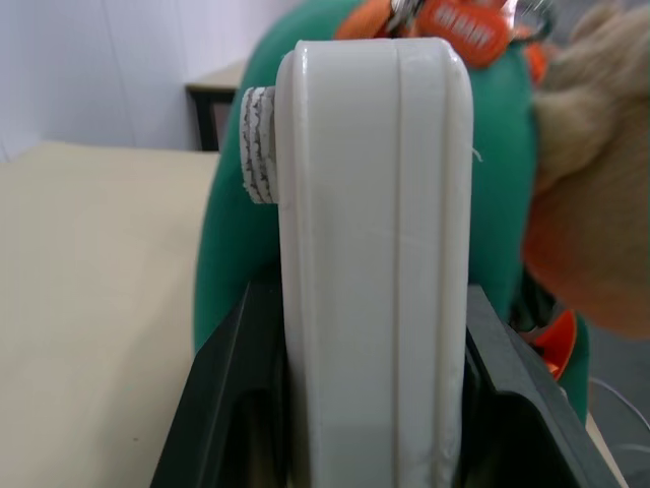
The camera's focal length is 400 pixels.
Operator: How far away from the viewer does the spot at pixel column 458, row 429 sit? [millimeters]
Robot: approx. 59 millimeters
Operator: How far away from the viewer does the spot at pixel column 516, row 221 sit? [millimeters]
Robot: approx. 89 millimeters
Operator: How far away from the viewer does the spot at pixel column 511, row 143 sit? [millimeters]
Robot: approx. 87 millimeters
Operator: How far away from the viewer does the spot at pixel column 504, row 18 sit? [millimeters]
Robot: approx. 89 millimeters
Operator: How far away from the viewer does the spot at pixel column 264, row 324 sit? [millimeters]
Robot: approx. 64 millimeters
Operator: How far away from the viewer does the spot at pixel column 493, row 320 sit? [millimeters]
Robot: approx. 67 millimeters
